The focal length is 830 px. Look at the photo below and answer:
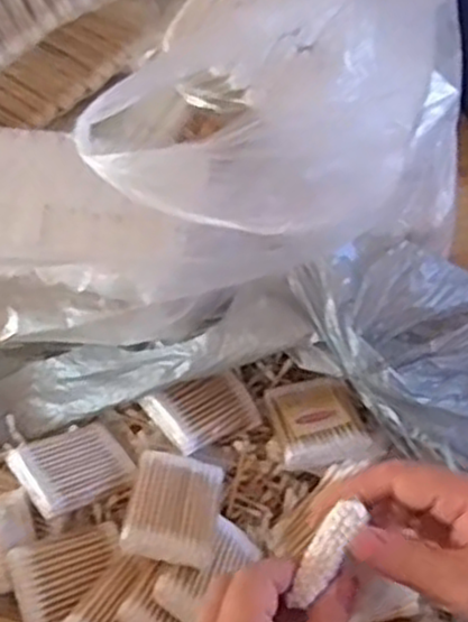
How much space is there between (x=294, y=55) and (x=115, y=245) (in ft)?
0.65

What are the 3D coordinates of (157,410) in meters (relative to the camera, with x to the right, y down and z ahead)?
(-0.053, 0.069, 0.564)

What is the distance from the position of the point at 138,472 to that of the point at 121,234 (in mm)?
158

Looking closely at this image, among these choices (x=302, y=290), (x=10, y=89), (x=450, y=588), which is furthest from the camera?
(x=10, y=89)

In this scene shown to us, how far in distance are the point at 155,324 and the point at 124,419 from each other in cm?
8.3

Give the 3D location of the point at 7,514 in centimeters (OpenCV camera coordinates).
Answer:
(-14.7, 13.2, 52.5)

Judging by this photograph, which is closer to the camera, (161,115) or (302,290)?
(302,290)

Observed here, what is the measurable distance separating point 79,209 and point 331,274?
0.17 meters

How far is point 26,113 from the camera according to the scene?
0.73 m

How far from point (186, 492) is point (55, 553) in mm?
91

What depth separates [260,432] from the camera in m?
0.60

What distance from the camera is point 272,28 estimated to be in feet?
1.93

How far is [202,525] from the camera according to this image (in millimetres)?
515

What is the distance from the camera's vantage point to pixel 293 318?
530 millimetres

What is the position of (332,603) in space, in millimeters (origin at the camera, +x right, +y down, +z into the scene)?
(46, 138, 386)

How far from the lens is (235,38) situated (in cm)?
58.4

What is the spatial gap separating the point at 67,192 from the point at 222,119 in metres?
0.17

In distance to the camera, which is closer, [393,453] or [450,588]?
[450,588]

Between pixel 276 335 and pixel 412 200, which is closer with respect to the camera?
pixel 276 335

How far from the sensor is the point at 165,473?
543 mm

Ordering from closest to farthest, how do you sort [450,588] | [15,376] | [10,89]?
[450,588] < [15,376] < [10,89]

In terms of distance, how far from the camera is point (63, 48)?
696mm

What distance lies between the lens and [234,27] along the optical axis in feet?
1.92
